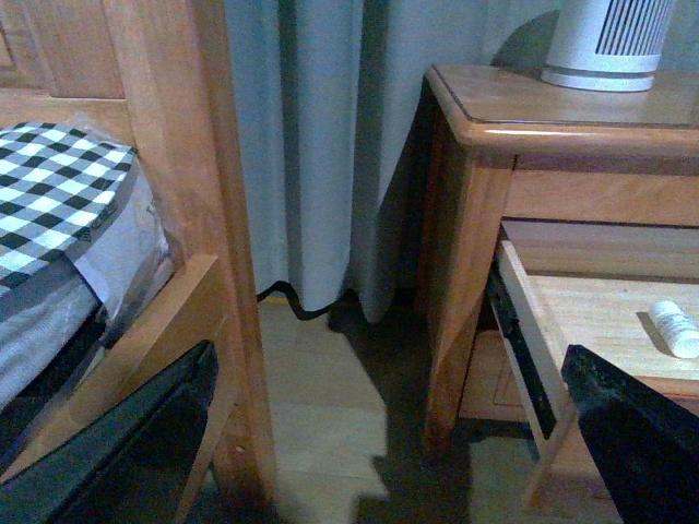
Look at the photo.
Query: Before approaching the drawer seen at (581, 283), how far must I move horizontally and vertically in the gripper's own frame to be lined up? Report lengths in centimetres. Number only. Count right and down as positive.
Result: 21.1, 14.7
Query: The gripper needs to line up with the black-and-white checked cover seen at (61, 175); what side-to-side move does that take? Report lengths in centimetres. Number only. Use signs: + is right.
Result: -18.7
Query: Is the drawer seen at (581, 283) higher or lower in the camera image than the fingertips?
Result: higher
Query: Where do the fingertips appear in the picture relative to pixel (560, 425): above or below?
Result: above
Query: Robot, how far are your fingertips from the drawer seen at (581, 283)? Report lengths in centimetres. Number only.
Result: 37.2
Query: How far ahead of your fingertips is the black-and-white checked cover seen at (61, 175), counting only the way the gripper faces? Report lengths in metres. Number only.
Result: 0.185
